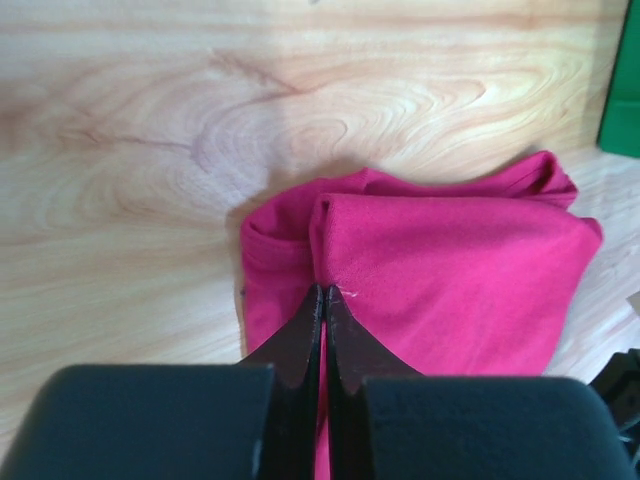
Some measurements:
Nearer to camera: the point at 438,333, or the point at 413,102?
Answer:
point at 413,102
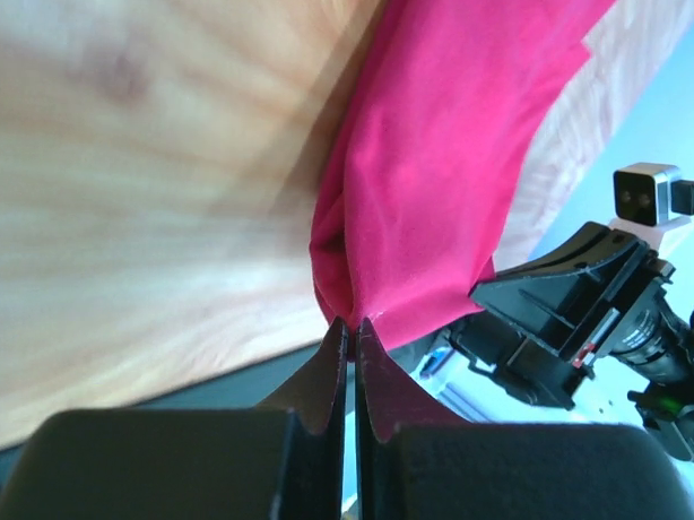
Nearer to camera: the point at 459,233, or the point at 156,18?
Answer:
point at 156,18
